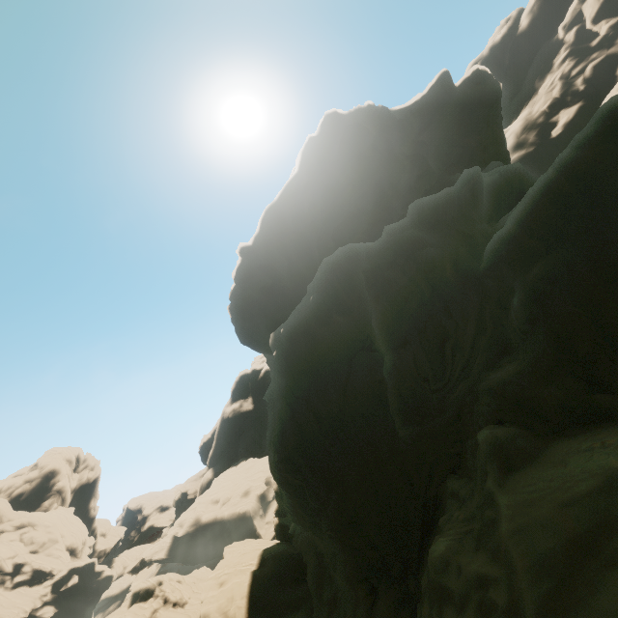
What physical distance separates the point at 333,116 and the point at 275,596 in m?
49.4

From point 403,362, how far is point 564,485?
24.6 feet

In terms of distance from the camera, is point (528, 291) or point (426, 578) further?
point (528, 291)

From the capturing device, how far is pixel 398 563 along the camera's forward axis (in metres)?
17.1

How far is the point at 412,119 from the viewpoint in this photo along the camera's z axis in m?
38.8

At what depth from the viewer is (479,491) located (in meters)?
13.9

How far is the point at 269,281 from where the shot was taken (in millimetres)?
43844

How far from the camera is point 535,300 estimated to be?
527 inches

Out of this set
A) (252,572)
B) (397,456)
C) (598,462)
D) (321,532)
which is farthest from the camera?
(252,572)

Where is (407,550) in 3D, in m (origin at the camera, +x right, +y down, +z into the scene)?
(5.50, 13.44, 17.17)

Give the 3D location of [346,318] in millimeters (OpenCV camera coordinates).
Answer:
(2173, 536, 18062)

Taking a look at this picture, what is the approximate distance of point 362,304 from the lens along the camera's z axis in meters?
18.4

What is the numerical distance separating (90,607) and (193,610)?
44.1m

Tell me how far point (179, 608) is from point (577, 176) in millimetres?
56750

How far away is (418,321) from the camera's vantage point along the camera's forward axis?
15562mm

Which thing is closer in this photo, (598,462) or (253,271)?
(598,462)

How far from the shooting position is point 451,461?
1866 centimetres

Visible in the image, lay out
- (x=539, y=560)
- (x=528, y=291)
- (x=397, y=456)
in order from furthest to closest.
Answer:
(x=397, y=456) → (x=528, y=291) → (x=539, y=560)

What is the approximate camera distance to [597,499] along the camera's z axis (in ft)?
29.1

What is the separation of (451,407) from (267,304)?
3022 cm

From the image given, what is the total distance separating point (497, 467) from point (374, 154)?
33.8 m

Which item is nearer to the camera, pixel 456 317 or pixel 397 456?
pixel 456 317

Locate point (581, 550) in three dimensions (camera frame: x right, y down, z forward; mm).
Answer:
(7173, 6360, 8125)
